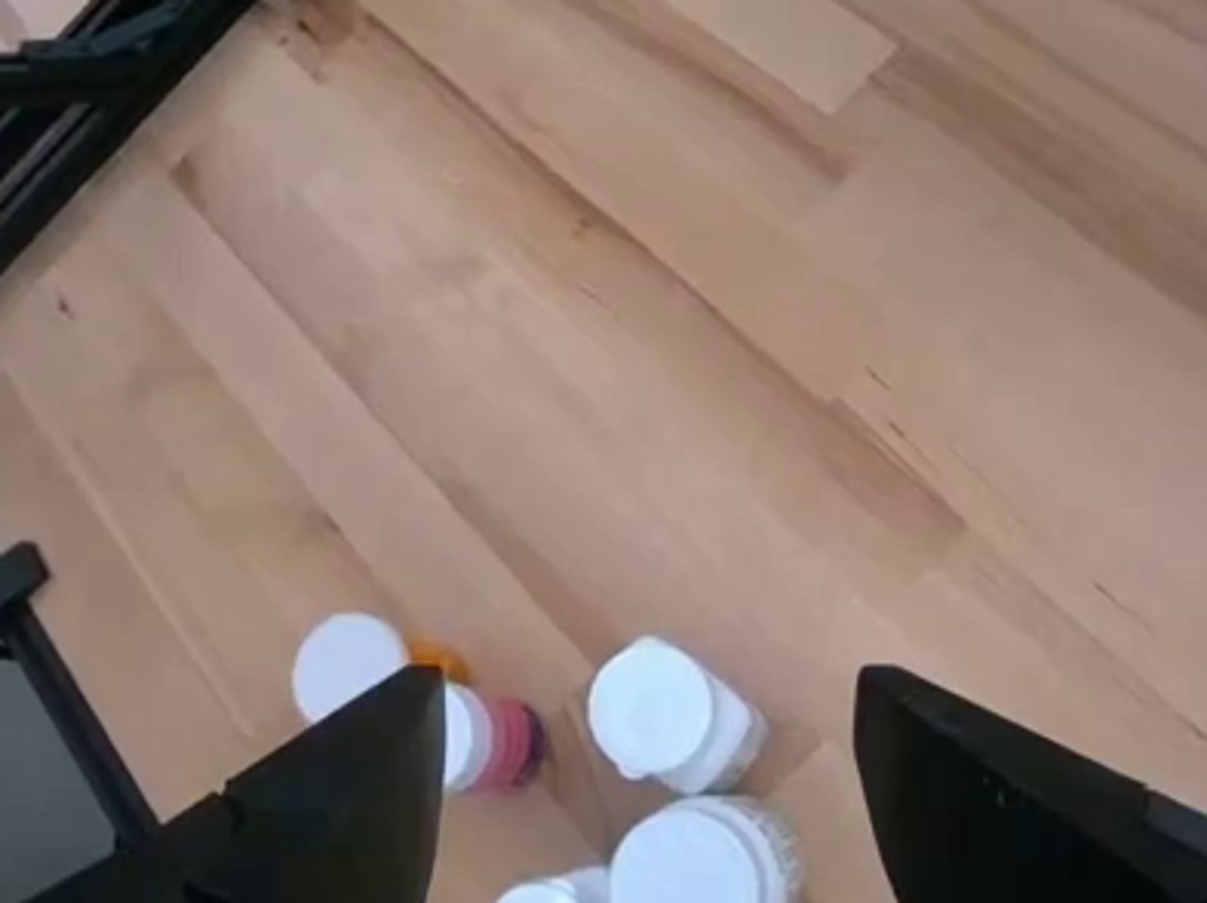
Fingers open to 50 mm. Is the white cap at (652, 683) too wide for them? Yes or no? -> No.
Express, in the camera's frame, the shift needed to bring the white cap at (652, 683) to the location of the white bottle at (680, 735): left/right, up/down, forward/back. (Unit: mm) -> 8 mm to the right; 15 mm down; 6 mm back.
